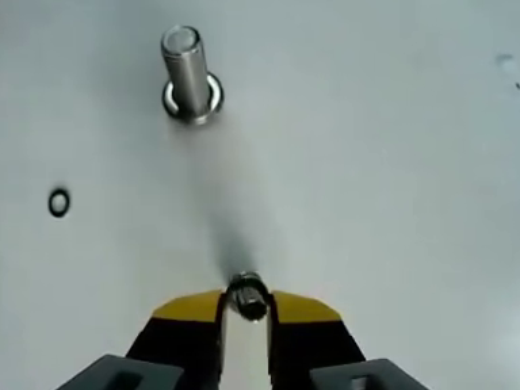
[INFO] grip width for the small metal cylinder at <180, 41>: 1.8 cm.
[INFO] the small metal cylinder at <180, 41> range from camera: 11.3 cm.
